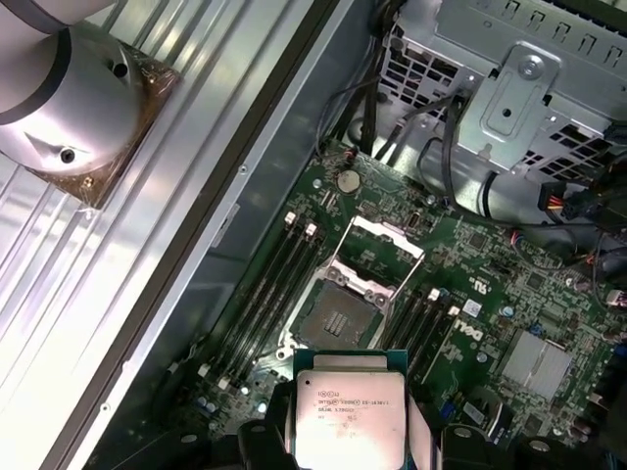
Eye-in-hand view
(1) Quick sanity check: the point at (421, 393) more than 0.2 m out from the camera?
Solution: No.
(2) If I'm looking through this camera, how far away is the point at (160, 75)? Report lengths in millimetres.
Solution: Close to 380 mm.
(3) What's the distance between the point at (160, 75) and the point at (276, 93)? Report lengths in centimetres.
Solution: 23.8 cm
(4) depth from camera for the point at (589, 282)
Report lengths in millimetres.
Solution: 324 mm, roughly.
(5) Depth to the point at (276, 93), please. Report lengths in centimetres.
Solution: 20.1 cm from the camera.
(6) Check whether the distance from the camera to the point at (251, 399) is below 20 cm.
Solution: No.
